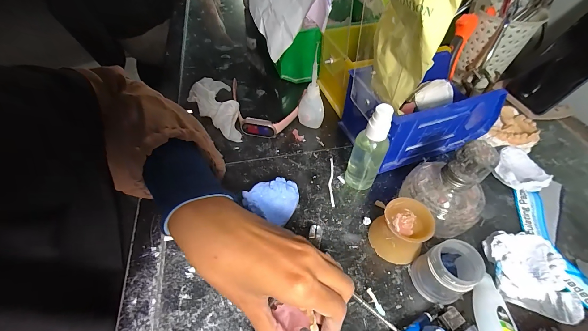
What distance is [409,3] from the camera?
199 mm

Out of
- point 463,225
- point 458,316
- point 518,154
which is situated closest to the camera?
point 458,316

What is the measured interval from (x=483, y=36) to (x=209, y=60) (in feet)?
1.481

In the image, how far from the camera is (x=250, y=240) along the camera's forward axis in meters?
0.183

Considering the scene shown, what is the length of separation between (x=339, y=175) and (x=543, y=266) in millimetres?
211

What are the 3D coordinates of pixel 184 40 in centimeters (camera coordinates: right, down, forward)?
(-22.6, -25.6, 55.0)

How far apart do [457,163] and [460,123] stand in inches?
4.50

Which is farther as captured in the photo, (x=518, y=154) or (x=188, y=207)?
(x=518, y=154)

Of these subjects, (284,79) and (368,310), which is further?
(284,79)

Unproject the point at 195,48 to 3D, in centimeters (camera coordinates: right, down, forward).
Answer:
(-19.8, -23.6, 53.8)

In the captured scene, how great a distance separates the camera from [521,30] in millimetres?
372

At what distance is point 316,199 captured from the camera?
309mm

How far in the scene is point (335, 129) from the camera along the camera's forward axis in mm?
382

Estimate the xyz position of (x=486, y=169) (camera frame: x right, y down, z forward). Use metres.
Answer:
(0.161, 0.003, 0.224)

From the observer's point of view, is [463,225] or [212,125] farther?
[212,125]

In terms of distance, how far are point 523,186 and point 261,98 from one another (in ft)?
1.204

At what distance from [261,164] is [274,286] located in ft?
0.633

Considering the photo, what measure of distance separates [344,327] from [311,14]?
0.981ft

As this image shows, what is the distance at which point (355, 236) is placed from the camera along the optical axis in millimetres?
281

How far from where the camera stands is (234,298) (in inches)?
7.38

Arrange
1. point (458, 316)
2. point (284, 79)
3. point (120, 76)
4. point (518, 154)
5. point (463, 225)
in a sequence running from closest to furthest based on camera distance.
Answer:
point (458, 316), point (463, 225), point (120, 76), point (518, 154), point (284, 79)

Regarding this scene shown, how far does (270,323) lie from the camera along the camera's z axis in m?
0.196

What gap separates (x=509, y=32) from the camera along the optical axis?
0.374 m
